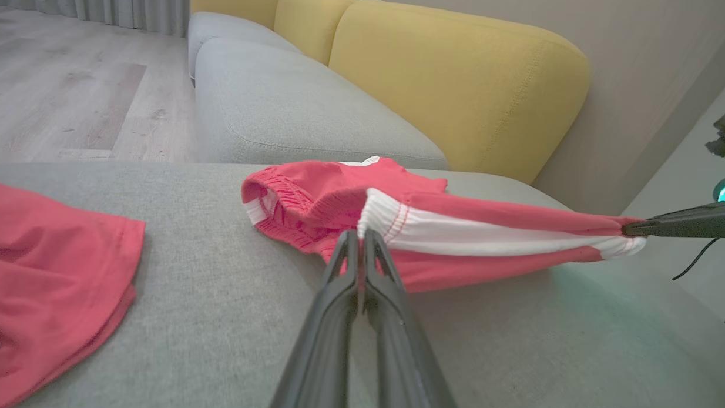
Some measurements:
(1) Point (162, 193) is how far from the camera? (Unit: cm)
Solution: 25.3
(2) Point (140, 127) is how far from the camera? (Unit: cm)
Solution: 109.2
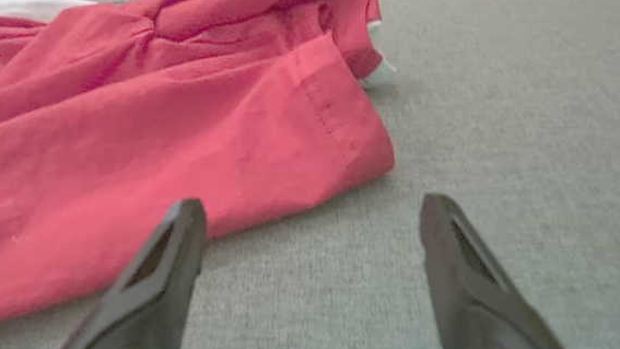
(3) Point (300, 332) is how far from the camera? (Unit: cm)
Solution: 15.7
(4) Point (338, 302) is how far from the camera? (Unit: cm)
Solution: 16.4
